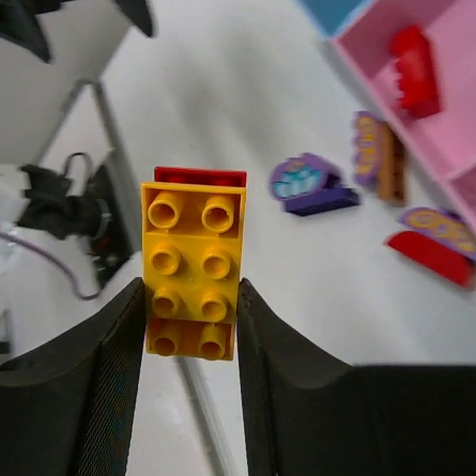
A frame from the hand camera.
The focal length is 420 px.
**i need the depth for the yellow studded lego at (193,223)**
13.0 centimetres.

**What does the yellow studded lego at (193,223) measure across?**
3.1 centimetres.

